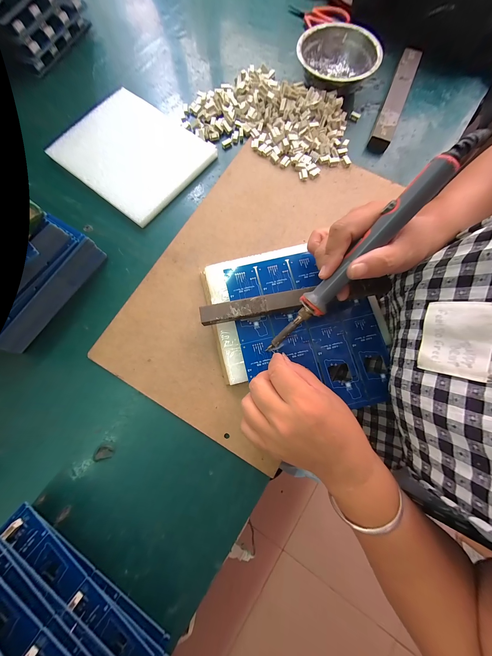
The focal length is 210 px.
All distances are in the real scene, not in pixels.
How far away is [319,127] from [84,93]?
1.283 ft

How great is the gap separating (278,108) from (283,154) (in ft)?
0.22

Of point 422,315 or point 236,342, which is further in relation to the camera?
point 236,342

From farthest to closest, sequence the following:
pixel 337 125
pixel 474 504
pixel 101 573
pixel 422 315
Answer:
pixel 337 125 > pixel 101 573 > pixel 422 315 > pixel 474 504

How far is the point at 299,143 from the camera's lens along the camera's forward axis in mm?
316

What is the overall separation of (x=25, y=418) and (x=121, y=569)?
0.644 ft

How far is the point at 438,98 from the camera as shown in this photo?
13.71 inches

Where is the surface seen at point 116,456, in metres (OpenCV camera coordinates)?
(-0.147, 0.146, 0.237)

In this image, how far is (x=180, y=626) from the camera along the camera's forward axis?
20.5cm

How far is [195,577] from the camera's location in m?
0.21

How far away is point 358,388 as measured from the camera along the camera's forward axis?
0.755 ft

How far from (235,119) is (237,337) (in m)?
0.35

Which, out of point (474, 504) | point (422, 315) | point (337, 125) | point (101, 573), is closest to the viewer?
point (474, 504)

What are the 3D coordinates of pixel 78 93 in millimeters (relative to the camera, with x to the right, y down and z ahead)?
(-279, -390, 346)

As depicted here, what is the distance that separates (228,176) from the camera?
317 millimetres

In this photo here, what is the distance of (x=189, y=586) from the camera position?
212mm

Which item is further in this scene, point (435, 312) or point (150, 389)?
point (150, 389)

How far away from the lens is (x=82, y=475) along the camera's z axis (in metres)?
0.23

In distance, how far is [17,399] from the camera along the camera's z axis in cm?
25.1

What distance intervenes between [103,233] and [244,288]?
22.4 cm

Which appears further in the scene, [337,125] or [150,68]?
[150,68]

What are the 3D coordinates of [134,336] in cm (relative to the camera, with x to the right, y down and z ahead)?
(-14.2, 1.1, 26.5)

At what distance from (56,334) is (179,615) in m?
0.34
